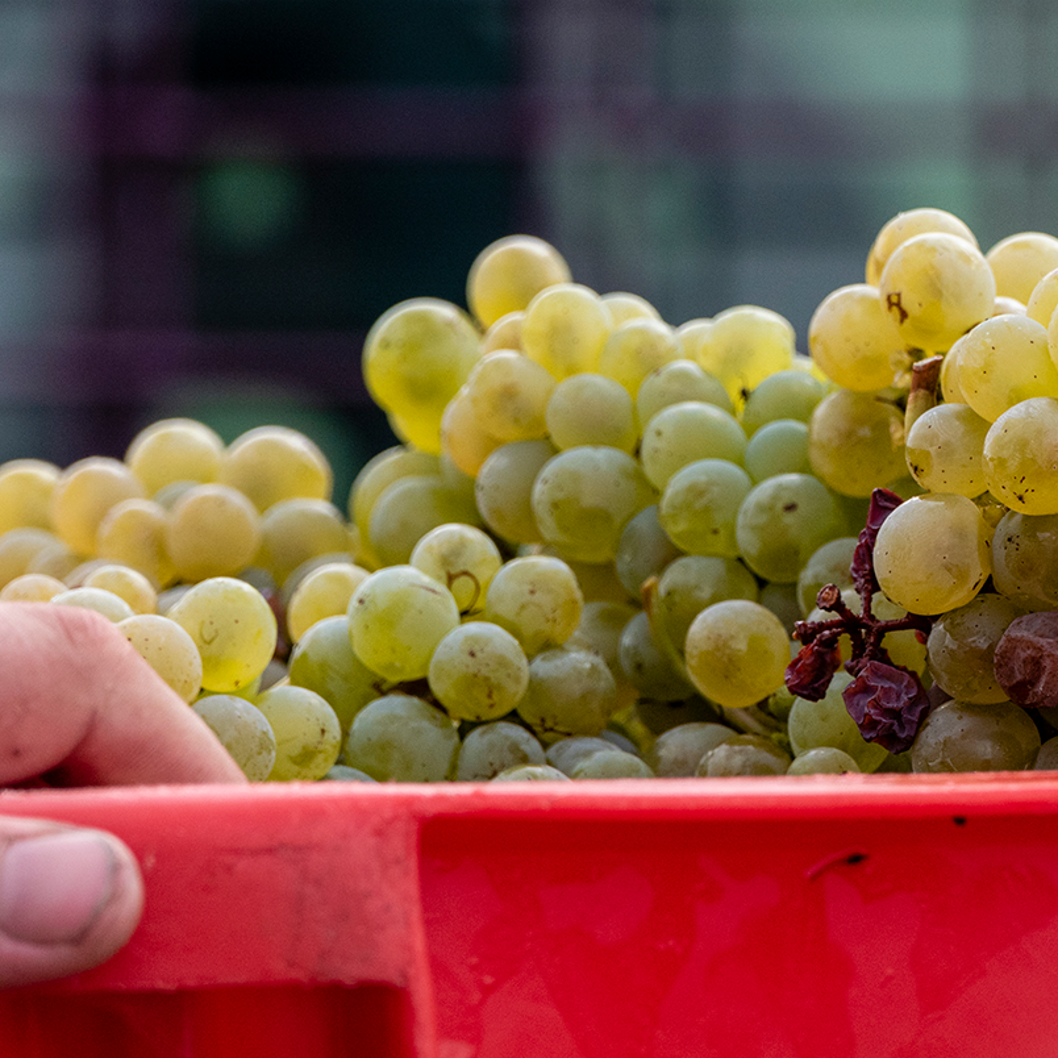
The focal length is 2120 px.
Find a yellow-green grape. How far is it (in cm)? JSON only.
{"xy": [975, 738], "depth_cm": 25.0}
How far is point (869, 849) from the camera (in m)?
0.206
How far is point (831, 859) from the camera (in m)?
0.206
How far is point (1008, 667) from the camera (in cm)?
24.8
